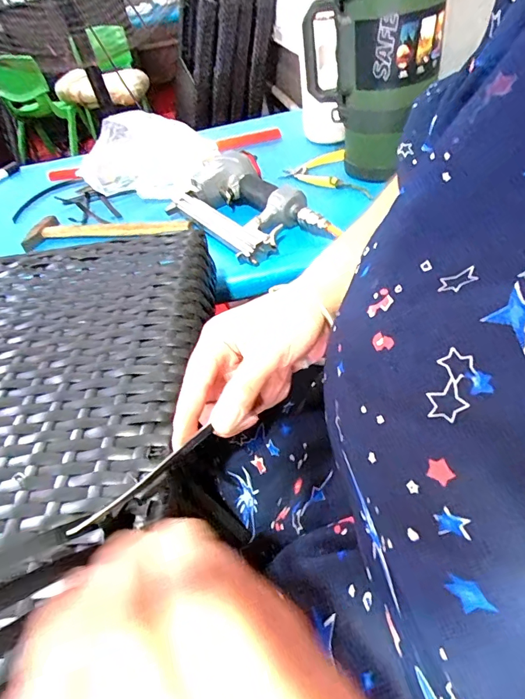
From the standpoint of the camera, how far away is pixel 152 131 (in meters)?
0.771

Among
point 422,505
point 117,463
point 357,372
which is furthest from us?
point 117,463

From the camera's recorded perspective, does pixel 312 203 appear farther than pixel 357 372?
Yes

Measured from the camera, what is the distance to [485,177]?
0.163 metres

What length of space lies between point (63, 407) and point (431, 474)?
270 millimetres

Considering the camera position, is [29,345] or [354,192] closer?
[29,345]

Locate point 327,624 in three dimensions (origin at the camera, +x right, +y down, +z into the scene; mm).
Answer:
(34, 142, 218)

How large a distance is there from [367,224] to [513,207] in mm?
174

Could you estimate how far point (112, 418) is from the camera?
0.974 ft

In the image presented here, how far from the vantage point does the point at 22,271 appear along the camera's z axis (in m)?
0.449

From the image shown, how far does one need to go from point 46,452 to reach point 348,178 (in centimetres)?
60.4

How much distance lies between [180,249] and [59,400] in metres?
0.194

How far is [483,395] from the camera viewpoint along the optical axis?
0.135 m

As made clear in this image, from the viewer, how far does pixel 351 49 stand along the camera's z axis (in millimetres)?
594

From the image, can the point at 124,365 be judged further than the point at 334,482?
Yes

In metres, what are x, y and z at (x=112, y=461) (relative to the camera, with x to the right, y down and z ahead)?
(-0.097, 0.073, 0.274)

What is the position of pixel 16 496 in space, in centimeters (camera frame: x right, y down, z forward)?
(-15.6, 9.3, 26.7)

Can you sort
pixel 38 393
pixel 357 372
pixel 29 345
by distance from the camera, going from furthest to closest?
1. pixel 29 345
2. pixel 38 393
3. pixel 357 372

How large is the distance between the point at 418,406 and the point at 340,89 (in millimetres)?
663

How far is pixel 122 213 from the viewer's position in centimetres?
75.1

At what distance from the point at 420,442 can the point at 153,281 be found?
1.027ft

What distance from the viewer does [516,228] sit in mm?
152

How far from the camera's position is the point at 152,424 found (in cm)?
28.8
